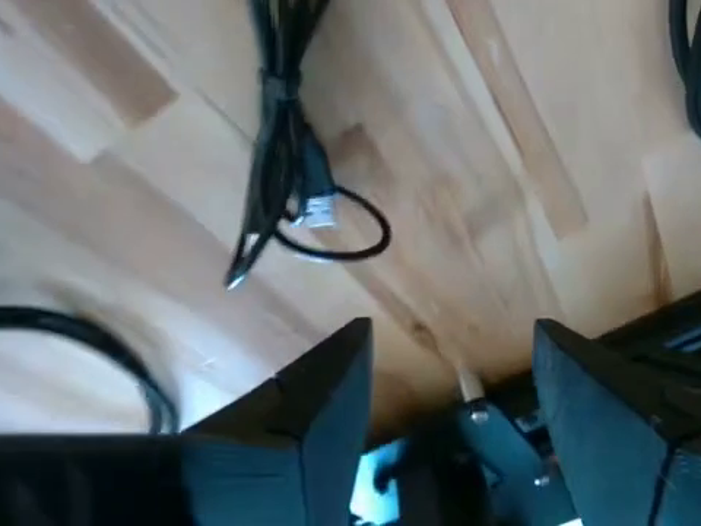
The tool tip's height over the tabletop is 0.097 m.
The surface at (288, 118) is 0.016 m above the tabletop.
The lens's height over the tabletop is 0.168 m.
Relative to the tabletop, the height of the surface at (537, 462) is 0.028 m.
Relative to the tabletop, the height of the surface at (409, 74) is 0.000 m.
